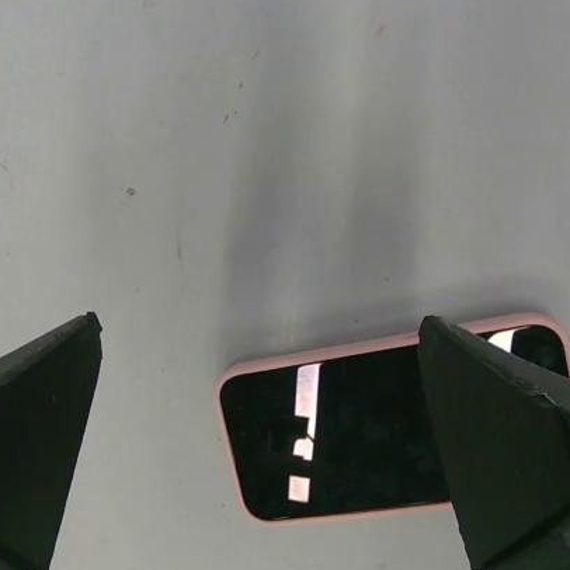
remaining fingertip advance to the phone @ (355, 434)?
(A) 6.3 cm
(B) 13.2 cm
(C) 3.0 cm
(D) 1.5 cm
(D)

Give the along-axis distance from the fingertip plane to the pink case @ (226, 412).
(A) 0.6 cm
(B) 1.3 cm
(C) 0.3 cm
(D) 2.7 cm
(D)

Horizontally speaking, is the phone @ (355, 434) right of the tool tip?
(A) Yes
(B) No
(A)

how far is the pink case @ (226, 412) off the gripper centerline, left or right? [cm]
1.6 cm left

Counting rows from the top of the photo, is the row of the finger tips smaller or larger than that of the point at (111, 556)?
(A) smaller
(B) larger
(A)

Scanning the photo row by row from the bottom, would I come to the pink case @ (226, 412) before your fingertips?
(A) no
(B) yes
(B)

